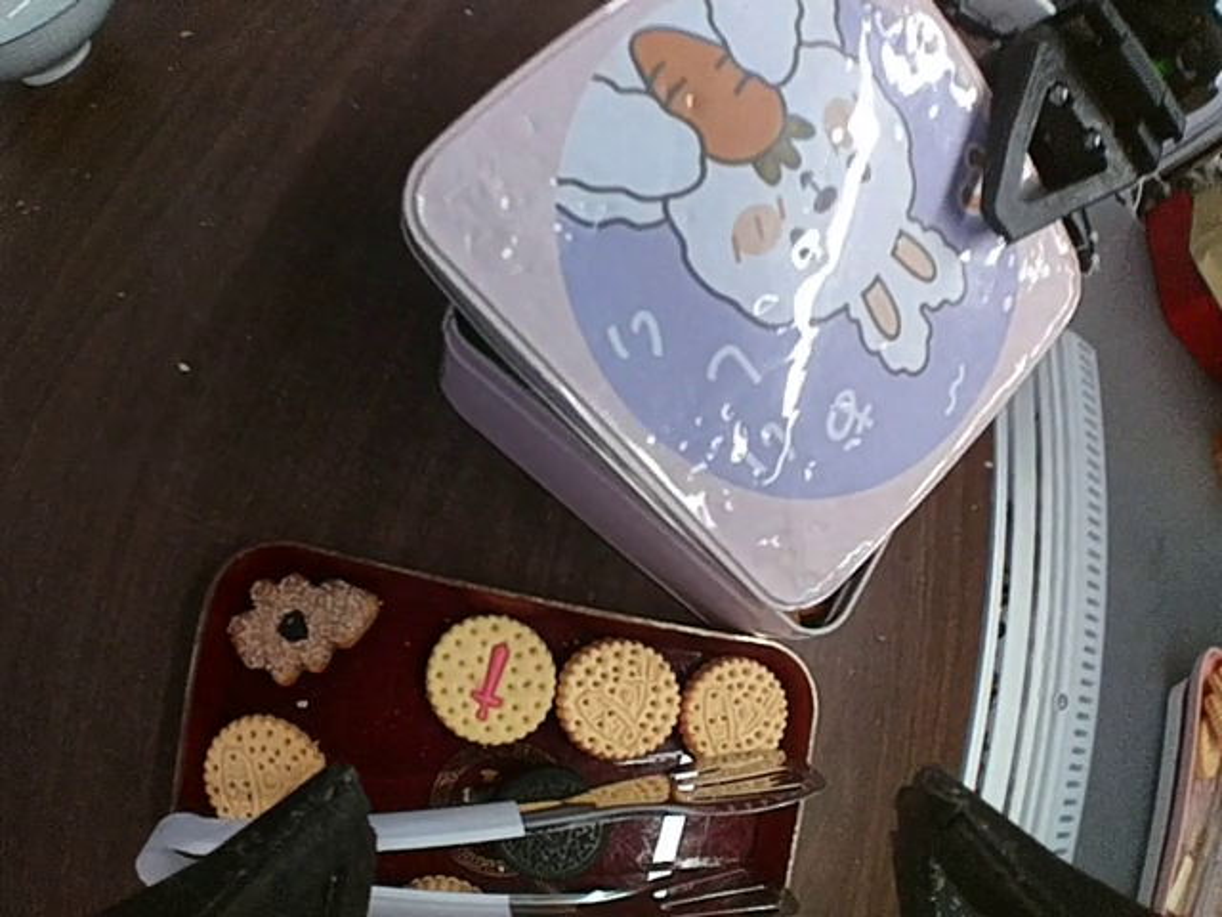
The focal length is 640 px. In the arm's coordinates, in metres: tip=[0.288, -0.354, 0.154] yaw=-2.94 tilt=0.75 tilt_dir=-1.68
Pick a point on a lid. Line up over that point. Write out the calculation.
Lid: at (707, 220)
Going straight down, the gripper lands at: (527, 725)
Error right in the image ≈ 0.024 m
Error up in the image ≈ 0.132 m
Image right, in the arm's axes = (cos(yaw), sin(yaw)) = (cos(-2.94), sin(-2.94)) = (-0.980, -0.200)
Image up, in the arm's axes = (-sin(yaw), cos(yaw)) = (0.200, -0.980)
Move = error right × image right + error up × image up = 0.024 × (-0.980, -0.200) + 0.132 × (0.200, -0.980) = (0.003, -0.134) m
Goal = tip + move = (0.288, -0.354) + (0.003, -0.134) = (0.291, -0.488) m
Length of the move = √(0.003² + (-0.134)²) = 0.134 m
Lined up to begin with (within 0.02 m)? 0.134 ≥ 0.02, so no
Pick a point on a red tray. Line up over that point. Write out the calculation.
Red tray: at (371, 721)
Going straight down, the gripper lands at: (527, 725)
Error right in the image ≈ -0.057 m
Error up in the image ≈ -0.002 m
Image right, in the arm's axes = (cos(yaw), sin(yaw)) = (cos(-2.94), sin(-2.94)) = (-0.980, -0.200)
Image up, in the arm's axes = (-sin(yaw), cos(yaw)) = (0.200, -0.980)
Move = error right × image right + error up × image up = -0.057 × (-0.980, -0.200) + (-0.002) × (0.200, -0.980) = (0.055, 0.013) m
Goal = tip + move = (0.288, -0.354) + (0.055, 0.013) = (0.343, -0.341) m
Length of the move = √(0.055² + 0.013²) = 0.057 m
Lined up to begin with (within 0.02 m)? 0.057 ≥ 0.02, so no
